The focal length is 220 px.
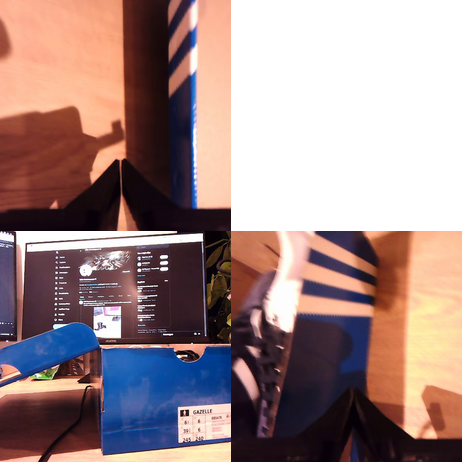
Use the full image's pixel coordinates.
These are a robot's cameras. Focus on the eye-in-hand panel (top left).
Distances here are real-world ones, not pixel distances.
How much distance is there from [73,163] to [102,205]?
0.263 feet

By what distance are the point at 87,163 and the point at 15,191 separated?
0.052 metres

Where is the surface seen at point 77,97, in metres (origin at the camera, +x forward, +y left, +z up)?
(0.157, 0.027, 0.013)

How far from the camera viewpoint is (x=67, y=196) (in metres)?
0.153

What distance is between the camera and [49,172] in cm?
14.5

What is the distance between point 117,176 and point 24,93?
7.7 cm

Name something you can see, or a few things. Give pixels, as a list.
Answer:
- lid [182, 96]

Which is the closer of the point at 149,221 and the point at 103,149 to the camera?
the point at 149,221

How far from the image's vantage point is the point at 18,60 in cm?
13.2

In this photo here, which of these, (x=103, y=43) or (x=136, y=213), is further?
(x=103, y=43)

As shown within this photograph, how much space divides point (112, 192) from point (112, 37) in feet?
0.410

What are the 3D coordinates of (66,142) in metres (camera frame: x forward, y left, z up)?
(0.152, 0.035, -0.019)

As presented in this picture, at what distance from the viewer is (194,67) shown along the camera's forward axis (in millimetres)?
116

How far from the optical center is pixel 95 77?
0.545ft

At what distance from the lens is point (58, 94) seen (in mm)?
148

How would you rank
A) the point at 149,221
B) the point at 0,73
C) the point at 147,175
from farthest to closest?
1. the point at 147,175
2. the point at 0,73
3. the point at 149,221

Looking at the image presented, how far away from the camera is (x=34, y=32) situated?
0.138 meters

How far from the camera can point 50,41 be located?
0.144m
